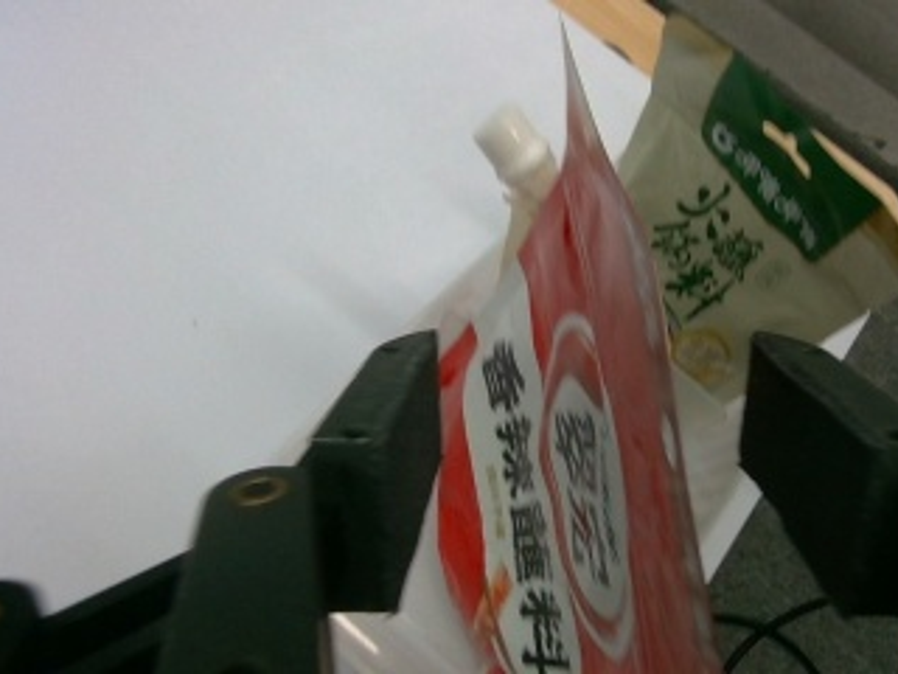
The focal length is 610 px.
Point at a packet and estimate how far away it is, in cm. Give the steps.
Location: (787, 254)
Edges: (642, 110), (823, 336)
Size in pixels = √((823 − 642)² + (336 − 110)²) = 290 px
Physical size ≈ 12.4 cm
Depth = focal length × physical size / size in pixels = 610 × 12.4 / 290 = 26.1 cm
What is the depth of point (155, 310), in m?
0.299
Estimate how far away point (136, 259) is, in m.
0.307
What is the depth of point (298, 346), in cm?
30.8
